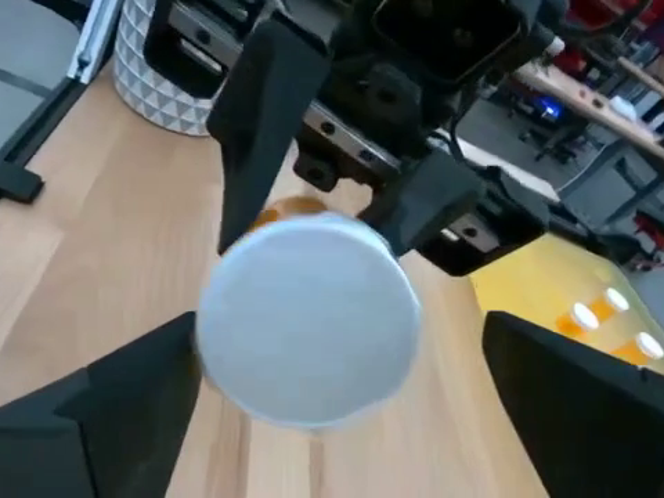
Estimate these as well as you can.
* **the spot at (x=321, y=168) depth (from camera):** 0.214 metres.
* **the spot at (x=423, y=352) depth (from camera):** 0.382 metres.
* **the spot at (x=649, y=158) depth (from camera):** 2.946 metres.
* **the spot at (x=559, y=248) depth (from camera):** 0.686 metres.
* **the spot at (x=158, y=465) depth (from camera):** 0.078 metres.
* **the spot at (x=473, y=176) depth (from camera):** 0.184 metres.
